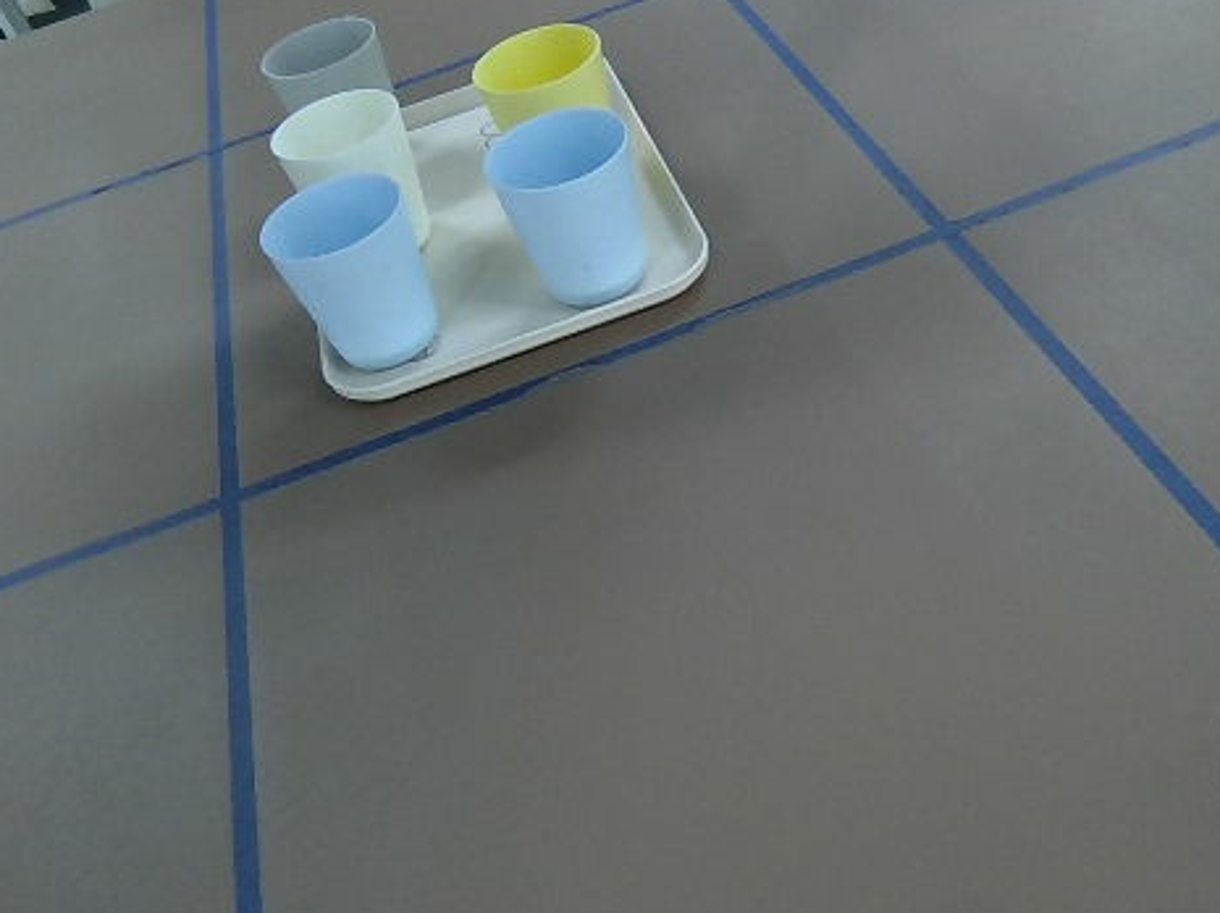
For the pale blue cup at pixel [337, 240], is its width over 8.7 centimetres?
No
The pale blue cup at pixel [337, 240] — real length, in centimeters? Use a full sentence.
Tip to tip, the pale blue cup at pixel [337, 240] measures about 10.2 centimetres.
What is the depth value of the pale blue cup at pixel [337, 240], in centimeters? Use a full sentence.
The photo places the pale blue cup at pixel [337, 240] at a depth of 65.4 centimetres.
